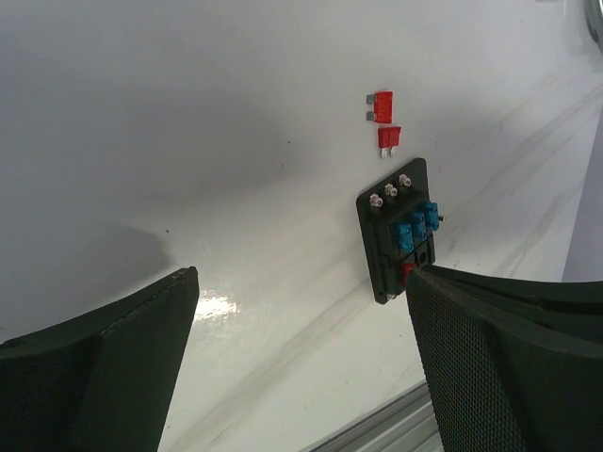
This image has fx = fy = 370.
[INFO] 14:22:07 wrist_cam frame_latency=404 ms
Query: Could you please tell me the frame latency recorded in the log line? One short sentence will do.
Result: The recorded frame latency is 404 ms.
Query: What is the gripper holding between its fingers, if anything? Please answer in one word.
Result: Nothing
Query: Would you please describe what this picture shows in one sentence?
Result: Two dark gripper fingers reach over a pale, glossy surface on which a black fuse box with blue and red fuses sits near two loose red fuses.
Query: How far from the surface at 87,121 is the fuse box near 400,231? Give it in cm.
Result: 17.7 cm
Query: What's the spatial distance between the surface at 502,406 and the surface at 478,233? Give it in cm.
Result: 31.4 cm
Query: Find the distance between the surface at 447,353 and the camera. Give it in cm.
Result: 10.3 cm
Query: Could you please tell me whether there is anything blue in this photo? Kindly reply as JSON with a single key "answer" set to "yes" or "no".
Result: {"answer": "yes"}
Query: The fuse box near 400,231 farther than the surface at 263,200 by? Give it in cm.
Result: 5.0 cm
